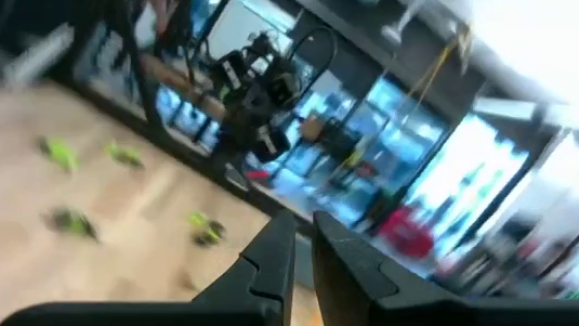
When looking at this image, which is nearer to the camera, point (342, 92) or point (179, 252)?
point (179, 252)

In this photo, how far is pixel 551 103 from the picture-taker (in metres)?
3.415

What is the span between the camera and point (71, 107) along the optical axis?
58.1 centimetres

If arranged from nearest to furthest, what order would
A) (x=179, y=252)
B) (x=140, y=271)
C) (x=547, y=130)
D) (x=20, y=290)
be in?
(x=20, y=290), (x=140, y=271), (x=179, y=252), (x=547, y=130)

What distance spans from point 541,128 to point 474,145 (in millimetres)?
622

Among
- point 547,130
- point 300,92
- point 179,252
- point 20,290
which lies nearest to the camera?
point 20,290

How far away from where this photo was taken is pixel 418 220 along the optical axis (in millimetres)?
3676

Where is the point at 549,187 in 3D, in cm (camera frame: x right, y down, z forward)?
(247.0, 23.8, 340.3)

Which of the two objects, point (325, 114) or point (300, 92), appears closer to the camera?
point (300, 92)

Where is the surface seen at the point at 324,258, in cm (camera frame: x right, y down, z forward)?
(0.9, 2.4, 8.8)

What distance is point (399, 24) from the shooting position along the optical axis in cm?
345.9

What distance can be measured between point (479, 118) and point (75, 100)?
376.4 centimetres

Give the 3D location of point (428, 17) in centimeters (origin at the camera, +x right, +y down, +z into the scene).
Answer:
(134.0, -140.4, 346.4)

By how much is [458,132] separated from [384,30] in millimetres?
1260

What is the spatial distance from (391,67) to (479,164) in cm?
132.6

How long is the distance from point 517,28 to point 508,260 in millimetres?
2106

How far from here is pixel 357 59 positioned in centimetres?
351.8

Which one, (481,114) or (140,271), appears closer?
(140,271)

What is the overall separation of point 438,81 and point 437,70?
0.106 metres

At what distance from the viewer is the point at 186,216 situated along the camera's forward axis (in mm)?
499

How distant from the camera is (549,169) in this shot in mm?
3423

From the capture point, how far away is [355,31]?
344.7 centimetres

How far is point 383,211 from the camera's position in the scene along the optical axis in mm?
3712
